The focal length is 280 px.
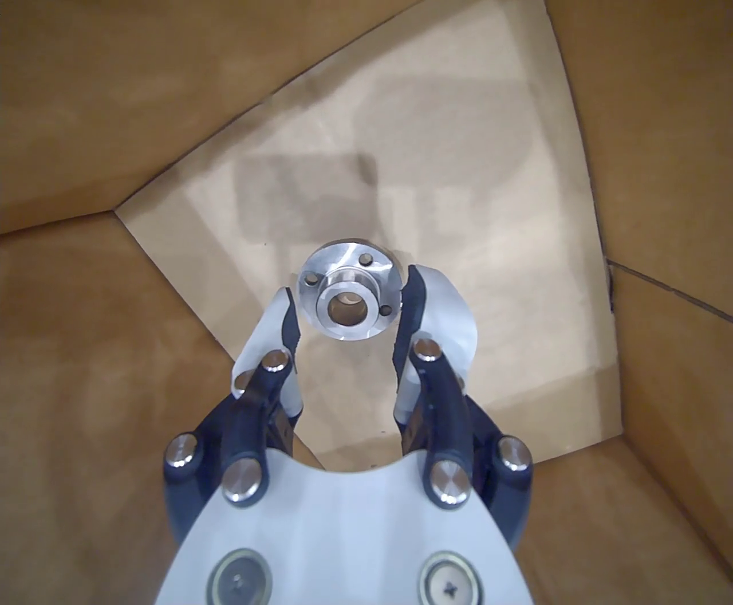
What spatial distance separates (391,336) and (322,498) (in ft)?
0.346

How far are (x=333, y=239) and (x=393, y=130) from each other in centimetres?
5.5

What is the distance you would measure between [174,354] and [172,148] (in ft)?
0.320

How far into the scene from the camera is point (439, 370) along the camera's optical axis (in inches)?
3.18

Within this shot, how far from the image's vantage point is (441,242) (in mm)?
133

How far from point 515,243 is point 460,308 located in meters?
0.061

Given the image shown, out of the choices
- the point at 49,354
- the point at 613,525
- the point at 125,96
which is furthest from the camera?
the point at 613,525

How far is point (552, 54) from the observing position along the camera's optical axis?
97 mm

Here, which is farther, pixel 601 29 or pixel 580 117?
pixel 580 117

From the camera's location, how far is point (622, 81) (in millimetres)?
79

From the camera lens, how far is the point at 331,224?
0.133m

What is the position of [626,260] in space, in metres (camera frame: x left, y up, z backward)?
(-0.129, 0.014, -0.119)

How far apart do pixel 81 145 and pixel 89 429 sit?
9.6 cm

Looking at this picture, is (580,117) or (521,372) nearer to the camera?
(580,117)

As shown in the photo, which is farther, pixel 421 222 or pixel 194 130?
pixel 421 222

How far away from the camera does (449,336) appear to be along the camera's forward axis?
91mm

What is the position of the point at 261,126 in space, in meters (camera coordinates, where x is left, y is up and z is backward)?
(0.040, 0.071, -0.117)

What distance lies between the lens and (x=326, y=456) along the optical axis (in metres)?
0.201

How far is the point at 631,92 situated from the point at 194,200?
180 millimetres

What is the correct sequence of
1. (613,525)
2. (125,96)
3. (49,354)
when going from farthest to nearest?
1. (613,525)
2. (49,354)
3. (125,96)

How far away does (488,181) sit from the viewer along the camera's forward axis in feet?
0.392

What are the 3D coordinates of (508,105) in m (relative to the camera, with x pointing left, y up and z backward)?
(-0.064, 0.076, -0.107)

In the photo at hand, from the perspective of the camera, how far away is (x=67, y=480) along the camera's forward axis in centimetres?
8.1
